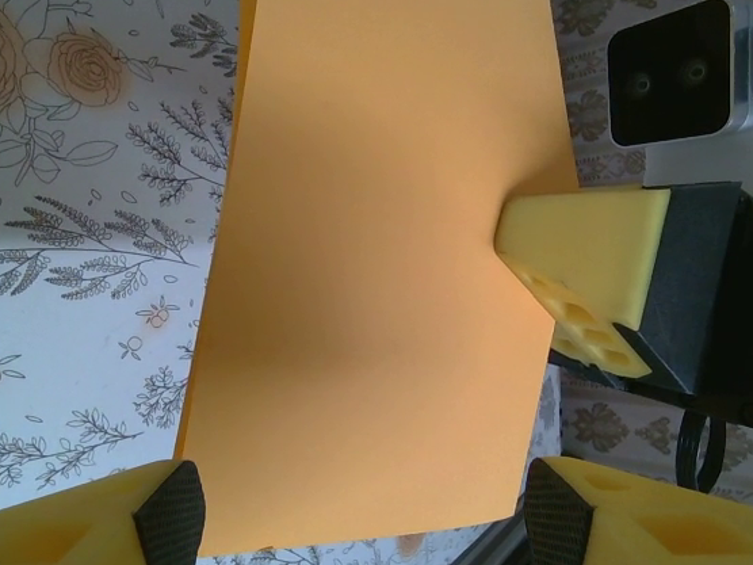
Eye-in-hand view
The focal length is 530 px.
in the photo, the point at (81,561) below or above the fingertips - below
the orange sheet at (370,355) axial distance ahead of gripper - 2.9 centimeters
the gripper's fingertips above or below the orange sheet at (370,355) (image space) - below
